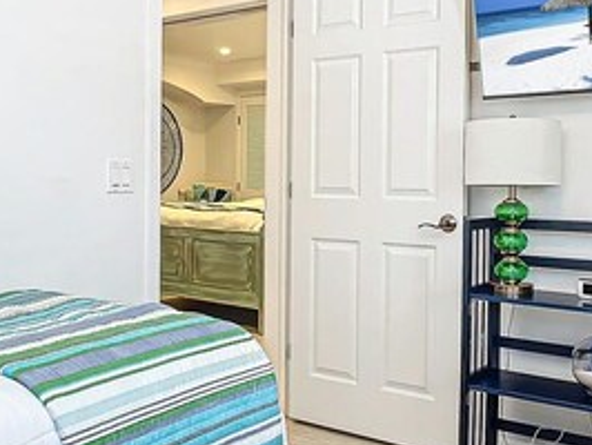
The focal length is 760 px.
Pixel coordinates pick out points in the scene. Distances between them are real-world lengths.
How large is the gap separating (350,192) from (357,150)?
0.20 m

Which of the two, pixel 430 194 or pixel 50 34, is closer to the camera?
pixel 50 34

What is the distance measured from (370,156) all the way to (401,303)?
0.67 m

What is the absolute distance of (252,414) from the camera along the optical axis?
1708 millimetres

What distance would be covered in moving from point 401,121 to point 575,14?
2.76ft

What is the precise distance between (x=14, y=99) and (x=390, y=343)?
1920mm

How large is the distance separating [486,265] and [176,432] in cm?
196

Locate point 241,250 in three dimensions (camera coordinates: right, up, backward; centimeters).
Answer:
(-43, -21, -597)

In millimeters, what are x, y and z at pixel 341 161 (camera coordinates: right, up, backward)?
(212, 291, -3564)

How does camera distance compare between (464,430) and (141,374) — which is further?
(464,430)

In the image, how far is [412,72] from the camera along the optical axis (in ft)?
10.9

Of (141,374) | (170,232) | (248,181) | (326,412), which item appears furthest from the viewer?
(248,181)

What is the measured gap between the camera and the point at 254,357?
1770 mm

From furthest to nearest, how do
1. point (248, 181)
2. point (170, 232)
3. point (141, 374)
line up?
point (248, 181) > point (170, 232) > point (141, 374)

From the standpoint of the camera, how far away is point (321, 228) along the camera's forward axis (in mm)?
3644

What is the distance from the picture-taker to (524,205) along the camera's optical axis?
3043mm

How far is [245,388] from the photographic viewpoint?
1713 mm

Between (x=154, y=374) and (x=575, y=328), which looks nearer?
(x=154, y=374)

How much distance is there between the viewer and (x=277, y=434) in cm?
178

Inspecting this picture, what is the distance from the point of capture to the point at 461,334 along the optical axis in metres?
3.05

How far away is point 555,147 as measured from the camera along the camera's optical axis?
115 inches

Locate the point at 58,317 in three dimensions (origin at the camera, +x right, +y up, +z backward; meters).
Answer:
(-0.59, -0.23, -1.90)

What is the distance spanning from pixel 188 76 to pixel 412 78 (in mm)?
5351
